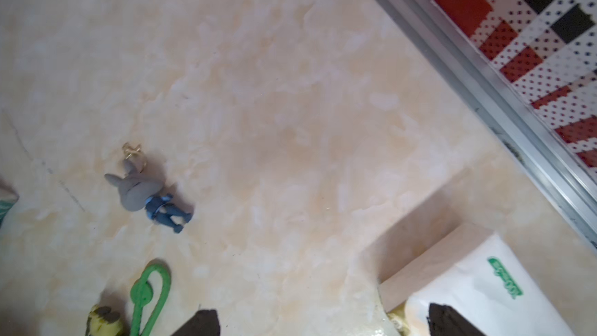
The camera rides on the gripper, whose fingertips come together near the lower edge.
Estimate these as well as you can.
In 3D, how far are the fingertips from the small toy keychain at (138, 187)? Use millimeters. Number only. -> 204
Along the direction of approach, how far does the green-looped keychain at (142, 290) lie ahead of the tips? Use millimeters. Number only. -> 100
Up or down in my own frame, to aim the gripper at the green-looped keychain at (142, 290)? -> down
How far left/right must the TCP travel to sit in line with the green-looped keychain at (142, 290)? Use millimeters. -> 179 left
